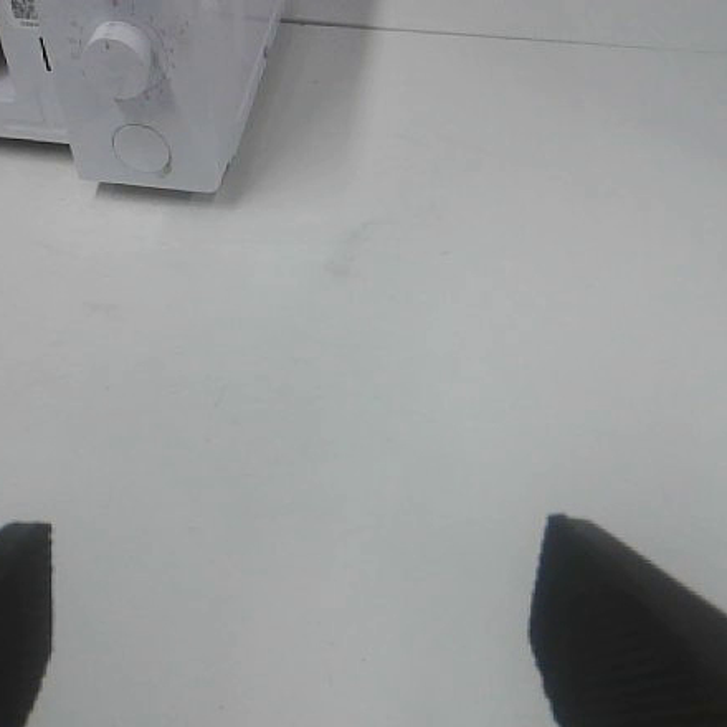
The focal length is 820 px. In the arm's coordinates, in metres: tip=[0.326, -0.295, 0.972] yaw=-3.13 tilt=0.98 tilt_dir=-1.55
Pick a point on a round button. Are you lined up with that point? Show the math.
Round button: at (141, 147)
Where the gripper would land if lowered vertically: below the picture
Offset right in the picture: about -0.087 m
Offset up in the picture: about 0.355 m
Picture right, in the arm's axes = (cos(yaw), sin(yaw)) = (cos(-3.13), sin(-3.13)) = (-1.000, -0.012)
Picture up, in the arm's axes = (-sin(yaw), cos(yaw)) = (0.012, -1.000)
Move = offset right * picture right + offset up * picture up = -0.087 * (-1.000, -0.012) + 0.355 * (0.012, -1.000) = (0.091, -0.354) m
Target = tip + move = (0.326, -0.295) + (0.091, -0.354) = (0.417, -0.649) m
Length of the move = sqrt(0.091^2 + (-0.354)^2) = 0.366 m
Lined up (within 0.02 m)? 0.366 >= 0.02, so no
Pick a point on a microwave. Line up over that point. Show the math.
Microwave: at (141, 83)
Where the gripper would land if lowered vertically: below the picture
Offset right in the picture: about -0.078 m
Offset up in the picture: about 0.341 m
Picture right, in the arm's axes = (cos(yaw), sin(yaw)) = (cos(-3.13), sin(-3.13)) = (-1.000, -0.012)
Picture up, in the arm's axes = (-sin(yaw), cos(yaw)) = (0.012, -1.000)
Move = offset right * picture right + offset up * picture up = -0.078 * (-1.000, -0.012) + 0.341 * (0.012, -1.000) = (0.082, -0.340) m
Target = tip + move = (0.326, -0.295) + (0.082, -0.340) = (0.408, -0.635) m
Length of the move = sqrt(0.082^2 + (-0.340)^2) = 0.350 m
Lined up before moving (within 0.02 m)? 0.350 >= 0.02, so no
